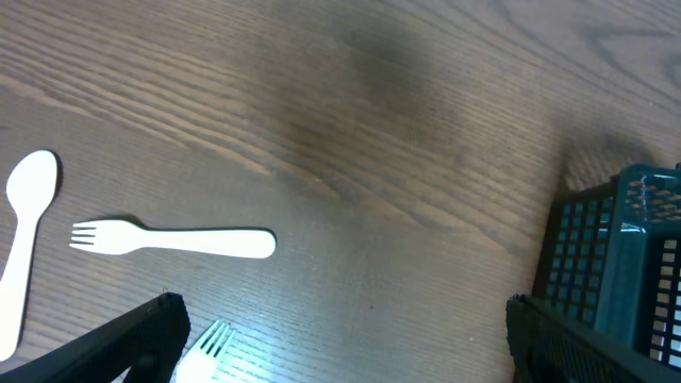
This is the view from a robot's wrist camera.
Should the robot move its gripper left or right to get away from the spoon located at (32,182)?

right

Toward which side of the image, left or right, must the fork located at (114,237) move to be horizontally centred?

right

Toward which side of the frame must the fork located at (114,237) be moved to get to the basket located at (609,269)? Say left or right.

right

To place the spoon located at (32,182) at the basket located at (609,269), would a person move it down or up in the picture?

down

